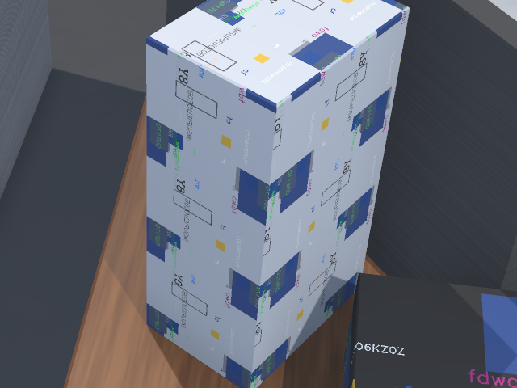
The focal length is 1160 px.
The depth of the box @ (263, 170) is 44.4cm.
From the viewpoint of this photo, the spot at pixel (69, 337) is 154.1cm away.
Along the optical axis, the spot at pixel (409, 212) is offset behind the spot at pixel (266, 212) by 10.3cm.
